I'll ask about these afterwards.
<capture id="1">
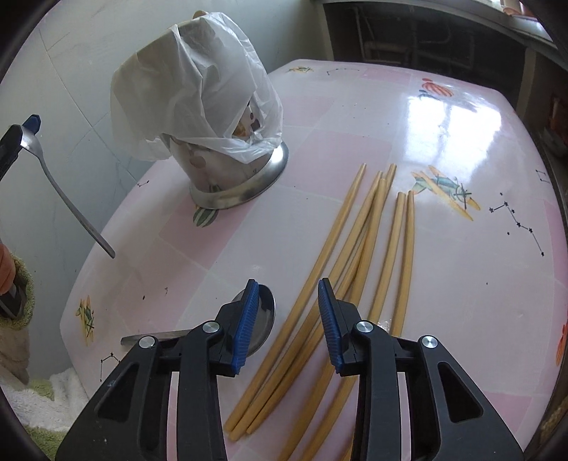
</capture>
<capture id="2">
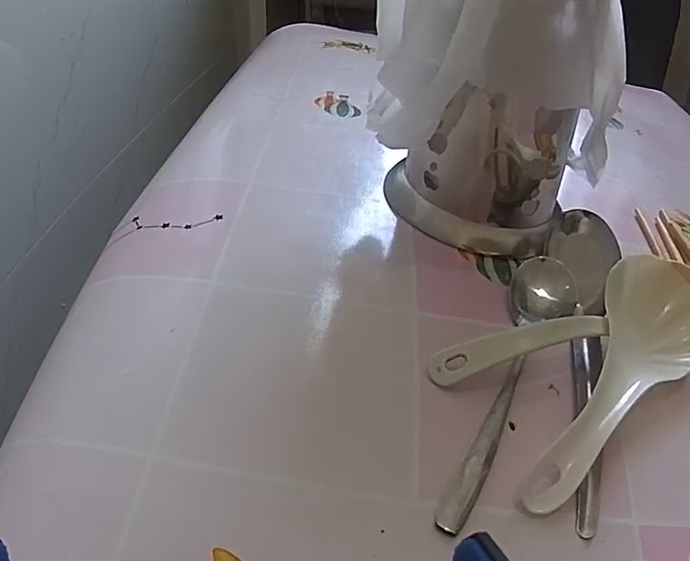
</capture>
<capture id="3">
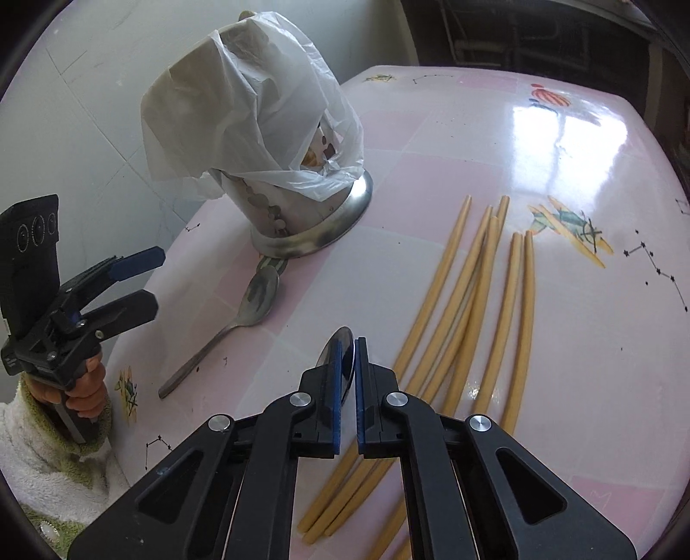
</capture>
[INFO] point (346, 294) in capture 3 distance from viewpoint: 16.9 centimetres
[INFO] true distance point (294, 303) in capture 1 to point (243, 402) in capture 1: 7.8 centimetres
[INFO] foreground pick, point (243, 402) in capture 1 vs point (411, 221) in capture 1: point (243, 402) in capture 1
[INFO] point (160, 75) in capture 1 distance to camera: 9.1 centimetres
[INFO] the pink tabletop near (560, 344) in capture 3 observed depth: 10.7 centimetres
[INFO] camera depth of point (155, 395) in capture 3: 18.0 centimetres
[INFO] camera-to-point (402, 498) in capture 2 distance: 18.5 centimetres
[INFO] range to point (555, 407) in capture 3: 9.3 centimetres
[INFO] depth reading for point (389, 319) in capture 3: 15.1 centimetres
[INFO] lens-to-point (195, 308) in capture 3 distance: 21.4 centimetres
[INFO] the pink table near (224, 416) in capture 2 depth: 20.2 centimetres
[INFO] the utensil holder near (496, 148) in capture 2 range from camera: 27.5 centimetres
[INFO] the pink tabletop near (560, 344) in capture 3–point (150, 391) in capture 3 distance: 32.4 centimetres
